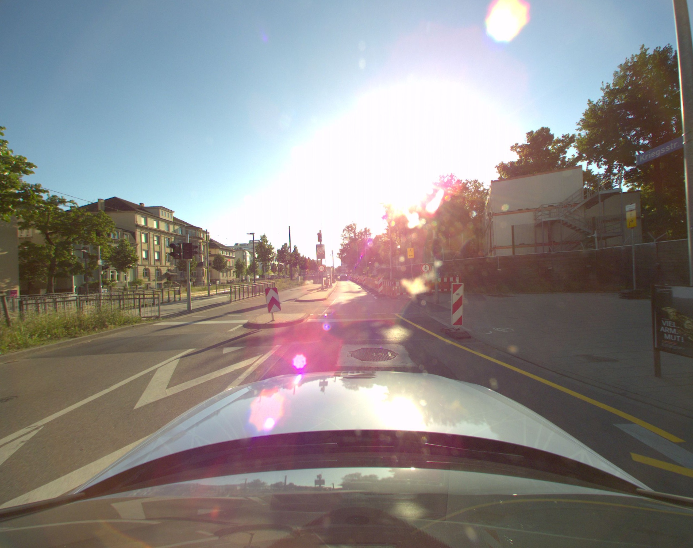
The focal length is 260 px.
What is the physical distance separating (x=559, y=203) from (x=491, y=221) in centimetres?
503

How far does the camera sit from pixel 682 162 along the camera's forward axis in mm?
3264

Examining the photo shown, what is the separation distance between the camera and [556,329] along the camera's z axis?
6.25 metres

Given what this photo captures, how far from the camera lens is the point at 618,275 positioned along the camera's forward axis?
12.4m

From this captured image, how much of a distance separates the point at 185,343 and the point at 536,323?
29.2 ft

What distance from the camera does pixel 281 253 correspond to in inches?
1442

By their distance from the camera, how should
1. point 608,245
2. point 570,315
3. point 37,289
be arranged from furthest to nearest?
point 37,289 → point 608,245 → point 570,315

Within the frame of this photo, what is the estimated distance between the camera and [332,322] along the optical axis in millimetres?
8342

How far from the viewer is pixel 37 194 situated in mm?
7146

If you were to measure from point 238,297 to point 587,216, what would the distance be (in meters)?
25.5

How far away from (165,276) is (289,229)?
1534 inches

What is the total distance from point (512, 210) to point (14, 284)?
5614 centimetres

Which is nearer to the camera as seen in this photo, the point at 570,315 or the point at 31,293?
the point at 570,315

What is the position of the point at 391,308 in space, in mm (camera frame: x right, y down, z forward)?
(1761, 1575, 11459)

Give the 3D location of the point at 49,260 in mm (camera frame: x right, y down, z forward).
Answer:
(-37126, -1493, 31941)

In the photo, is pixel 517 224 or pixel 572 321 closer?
pixel 572 321

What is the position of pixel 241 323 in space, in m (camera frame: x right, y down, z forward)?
(-3.52, 1.62, 8.27)

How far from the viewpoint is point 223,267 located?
47219 mm

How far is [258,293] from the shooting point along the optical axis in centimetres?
1947

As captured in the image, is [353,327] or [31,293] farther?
[31,293]

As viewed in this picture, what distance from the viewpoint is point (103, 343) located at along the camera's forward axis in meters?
6.19

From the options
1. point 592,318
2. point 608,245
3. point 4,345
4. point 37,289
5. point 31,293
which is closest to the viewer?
point 4,345

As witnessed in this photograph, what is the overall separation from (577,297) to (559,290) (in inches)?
90.4
